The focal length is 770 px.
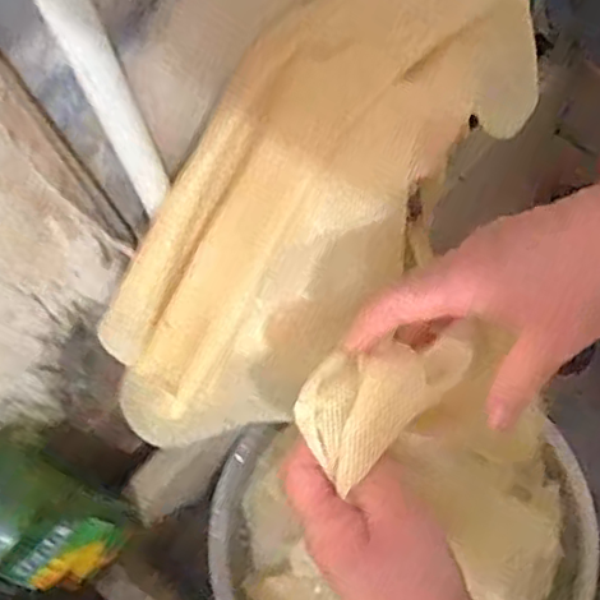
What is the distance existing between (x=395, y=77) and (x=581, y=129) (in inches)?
18.76

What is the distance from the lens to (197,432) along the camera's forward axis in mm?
594

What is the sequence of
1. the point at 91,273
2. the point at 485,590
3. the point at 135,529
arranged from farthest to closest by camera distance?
the point at 485,590, the point at 135,529, the point at 91,273

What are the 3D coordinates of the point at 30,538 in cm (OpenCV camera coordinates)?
(-18.1, 16.1, 52.7)

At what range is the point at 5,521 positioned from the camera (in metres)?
0.512

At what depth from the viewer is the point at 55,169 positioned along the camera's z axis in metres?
0.419

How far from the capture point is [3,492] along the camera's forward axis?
20.25 inches

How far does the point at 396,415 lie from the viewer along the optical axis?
14.32 inches

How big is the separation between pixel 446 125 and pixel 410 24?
6.2 cm

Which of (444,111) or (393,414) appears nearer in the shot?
(393,414)

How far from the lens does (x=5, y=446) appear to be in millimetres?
541

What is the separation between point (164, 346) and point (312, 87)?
0.186 metres

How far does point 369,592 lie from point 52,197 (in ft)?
0.872

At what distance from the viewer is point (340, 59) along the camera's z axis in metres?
0.442

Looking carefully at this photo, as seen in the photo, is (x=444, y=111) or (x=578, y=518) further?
(x=578, y=518)

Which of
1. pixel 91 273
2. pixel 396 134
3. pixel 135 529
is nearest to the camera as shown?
pixel 396 134

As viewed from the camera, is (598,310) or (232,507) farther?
(232,507)

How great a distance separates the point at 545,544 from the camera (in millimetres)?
744

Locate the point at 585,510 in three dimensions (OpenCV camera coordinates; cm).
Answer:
(28.3, 20.9, 73.4)

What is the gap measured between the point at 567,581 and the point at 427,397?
0.468 m

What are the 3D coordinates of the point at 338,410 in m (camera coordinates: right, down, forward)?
(0.019, 0.053, 0.365)

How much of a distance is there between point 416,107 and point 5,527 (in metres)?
0.372

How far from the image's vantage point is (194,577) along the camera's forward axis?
815mm
